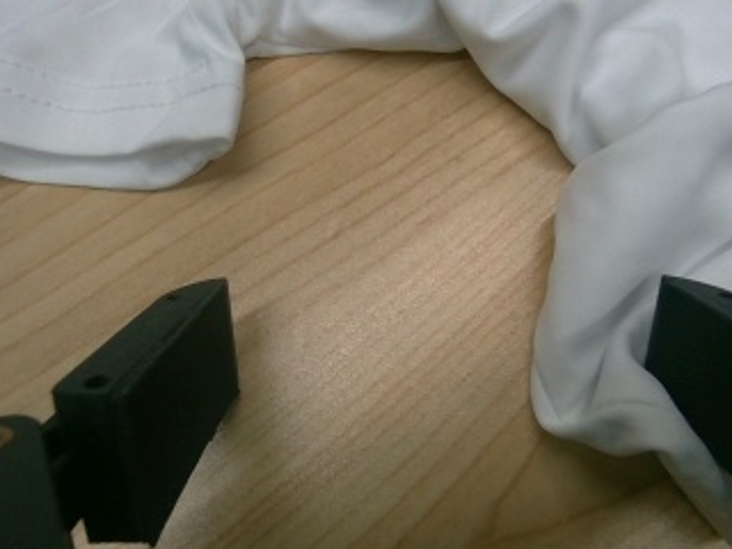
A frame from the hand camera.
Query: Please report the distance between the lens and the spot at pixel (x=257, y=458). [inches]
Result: That's 3.8 in.
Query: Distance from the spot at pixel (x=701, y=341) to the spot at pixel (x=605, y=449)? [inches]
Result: Around 1.1 in.
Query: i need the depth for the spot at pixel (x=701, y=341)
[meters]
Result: Roughly 0.074 m from the viewpoint.
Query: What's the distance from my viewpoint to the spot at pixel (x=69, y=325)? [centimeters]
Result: 10.8 cm, roughly.
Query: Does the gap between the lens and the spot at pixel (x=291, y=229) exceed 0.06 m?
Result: yes
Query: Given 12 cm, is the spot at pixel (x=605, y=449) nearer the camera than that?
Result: yes
